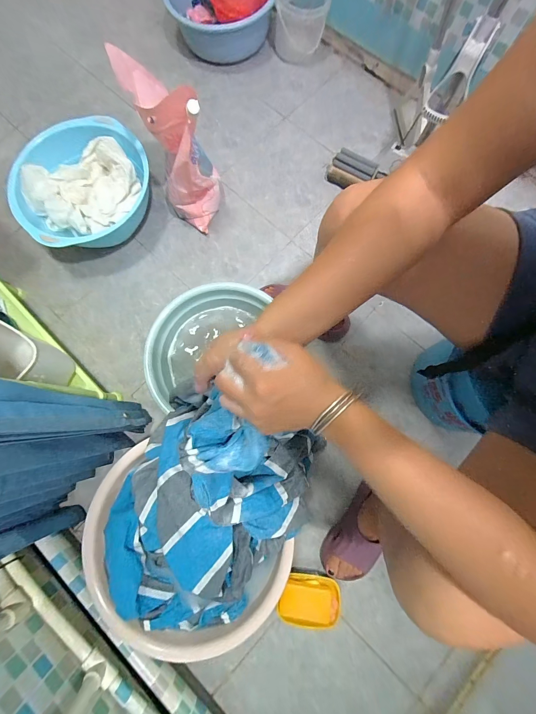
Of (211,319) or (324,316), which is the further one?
(211,319)

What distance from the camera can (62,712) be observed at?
1.479 ft

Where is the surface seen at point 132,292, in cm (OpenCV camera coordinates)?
(-37.5, -18.0, 82.6)

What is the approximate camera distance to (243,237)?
2.802 feet

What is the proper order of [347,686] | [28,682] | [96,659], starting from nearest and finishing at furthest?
[28,682]
[96,659]
[347,686]

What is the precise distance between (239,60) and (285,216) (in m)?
0.605

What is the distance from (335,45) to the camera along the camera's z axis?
96.1 centimetres

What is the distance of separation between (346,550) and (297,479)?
221 millimetres

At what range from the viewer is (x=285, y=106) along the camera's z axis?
0.941 m

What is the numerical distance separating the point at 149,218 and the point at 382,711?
4.201 feet

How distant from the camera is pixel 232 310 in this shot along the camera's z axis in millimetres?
743

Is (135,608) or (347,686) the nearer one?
(135,608)

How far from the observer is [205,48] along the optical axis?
958 millimetres

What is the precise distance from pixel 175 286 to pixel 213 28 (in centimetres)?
78.8

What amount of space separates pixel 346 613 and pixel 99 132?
4.389ft

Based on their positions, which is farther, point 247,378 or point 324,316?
point 324,316

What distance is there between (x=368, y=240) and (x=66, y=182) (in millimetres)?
896

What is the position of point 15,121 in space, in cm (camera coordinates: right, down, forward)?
(-80.0, -74.6, 94.4)

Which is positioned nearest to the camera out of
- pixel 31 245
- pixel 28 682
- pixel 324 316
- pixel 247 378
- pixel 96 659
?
pixel 247 378

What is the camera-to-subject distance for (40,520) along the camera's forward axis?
60.2 centimetres

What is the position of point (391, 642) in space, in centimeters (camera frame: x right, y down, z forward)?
(25.7, 59.4, 62.0)

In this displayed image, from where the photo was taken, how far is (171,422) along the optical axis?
55.1 cm

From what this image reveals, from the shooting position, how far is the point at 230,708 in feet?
1.988
